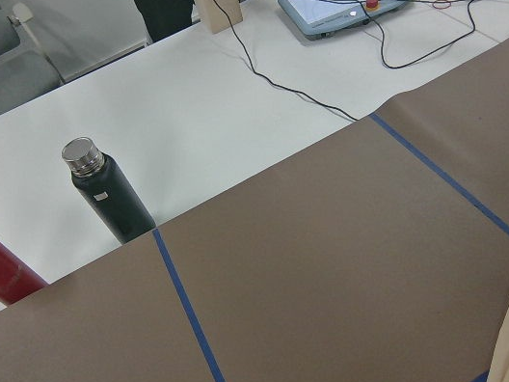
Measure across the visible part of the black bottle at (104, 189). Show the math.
Actual size: about 6.7 cm
Edge pixels: (88, 202), (124, 175)
Apparent size = sqrt((124 - 88)^2 + (202 - 175)^2) = 45 px
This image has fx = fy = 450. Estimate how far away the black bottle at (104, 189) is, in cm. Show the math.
Distance from the camera = focal length * actual size / apparent size = 450 * 6.7 / 45 = 67.0 cm
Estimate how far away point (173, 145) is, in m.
0.957
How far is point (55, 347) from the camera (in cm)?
59.4
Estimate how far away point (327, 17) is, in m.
1.089
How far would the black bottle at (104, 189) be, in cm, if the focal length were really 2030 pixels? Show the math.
Distance from the camera = focal length * actual size / apparent size = 2030 * 6.7 / 45 = 302.2 cm
